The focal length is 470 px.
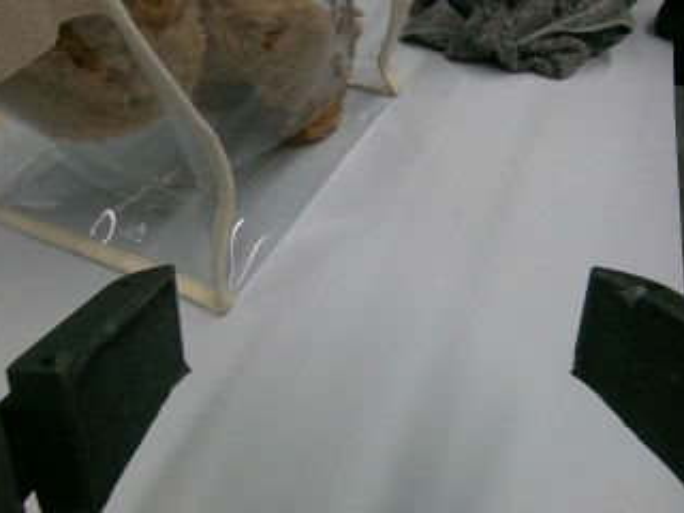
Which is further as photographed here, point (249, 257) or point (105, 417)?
point (249, 257)

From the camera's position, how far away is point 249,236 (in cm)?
29.3

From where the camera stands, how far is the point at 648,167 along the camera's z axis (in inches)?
12.66

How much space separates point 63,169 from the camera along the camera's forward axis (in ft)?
1.125

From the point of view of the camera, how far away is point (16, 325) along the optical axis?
25.4 cm

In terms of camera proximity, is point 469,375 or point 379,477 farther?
point 469,375

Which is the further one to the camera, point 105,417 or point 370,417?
point 370,417

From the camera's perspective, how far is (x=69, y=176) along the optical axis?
1.107 feet

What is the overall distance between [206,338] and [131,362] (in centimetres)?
17.7

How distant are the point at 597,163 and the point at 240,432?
11.51 inches

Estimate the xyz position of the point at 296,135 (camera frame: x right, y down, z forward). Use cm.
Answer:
(-3.4, -8.9, 34.3)

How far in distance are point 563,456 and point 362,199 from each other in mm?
186

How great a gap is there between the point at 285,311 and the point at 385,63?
0.768ft

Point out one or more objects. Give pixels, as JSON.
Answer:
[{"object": "bag", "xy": [150, 161]}]

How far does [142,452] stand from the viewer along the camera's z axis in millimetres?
208

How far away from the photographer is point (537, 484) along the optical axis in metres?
0.194

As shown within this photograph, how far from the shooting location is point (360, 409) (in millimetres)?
219

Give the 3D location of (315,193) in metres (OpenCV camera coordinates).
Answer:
(-0.018, -0.043, 0.317)
